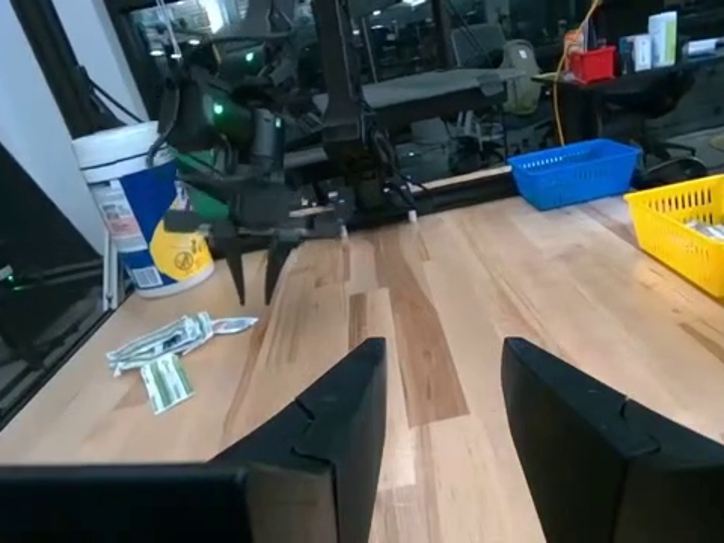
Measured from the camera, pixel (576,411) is 0.067 m away.
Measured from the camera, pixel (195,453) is 0.369 m away.
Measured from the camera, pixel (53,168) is 1.885 m away.
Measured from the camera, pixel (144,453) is 0.384 m away.
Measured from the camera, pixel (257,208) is 0.484 m away.
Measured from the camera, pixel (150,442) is 0.394 m away.
